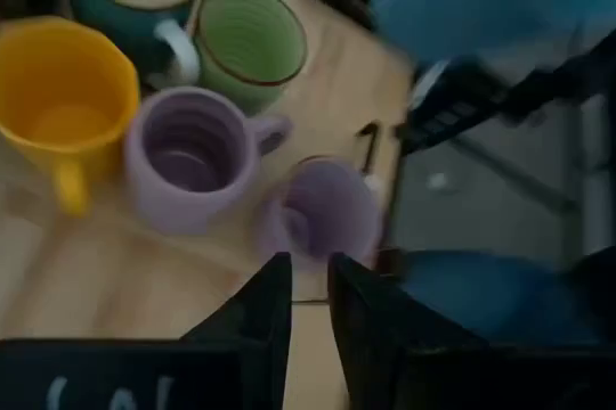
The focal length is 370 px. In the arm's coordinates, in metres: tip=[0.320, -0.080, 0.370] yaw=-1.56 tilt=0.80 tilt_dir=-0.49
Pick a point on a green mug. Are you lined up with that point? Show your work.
Green mug: at (251, 42)
Spot straight below the gripper: (150, 320)
Offset right in the image: about 0.027 m
Offset up in the image: about 0.212 m
Image right, in the arm's axes = (cos(yaw), sin(yaw)) = (cos(-1.56), sin(-1.56)) = (0.011, -1.000)
Image up, in the arm's axes = (-sin(yaw), cos(yaw)) = (1.000, 0.011)
Move = offset right * image right + offset up * image up = 0.027 * (0.011, -1.000) + 0.212 * (1.000, 0.011) = (0.212, -0.025) m
Target = tip + move = (0.320, -0.080) + (0.212, -0.025) = (0.532, -0.105) m
Distance to move = sqrt(0.212^2 + (-0.025)^2) = 0.213 m
Lined up (within 0.02 m)? 0.213 >= 0.02, so no
